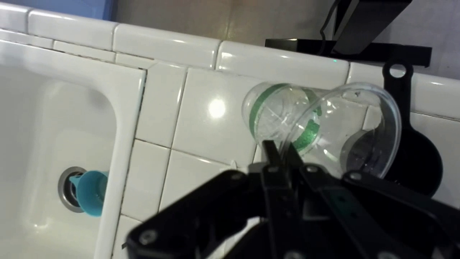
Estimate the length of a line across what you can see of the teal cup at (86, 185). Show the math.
True span ≈ 8.2 cm
Edge pixels: (83, 210), (89, 171)
Span in pixels = √((89 − 83)² + (210 − 171)²) = 39 px
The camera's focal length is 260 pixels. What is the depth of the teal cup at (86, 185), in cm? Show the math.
Distance from the camera = focal length × true span / span in pixels = 260 × 8.2 / 39 = 54.7 cm
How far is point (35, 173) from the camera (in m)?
0.639
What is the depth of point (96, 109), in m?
0.615
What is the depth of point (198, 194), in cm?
10.8
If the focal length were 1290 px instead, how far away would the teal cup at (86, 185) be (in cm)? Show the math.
Distance from the camera = focal length × true span / span in pixels = 1290 × 8.2 / 39 = 271.2 cm
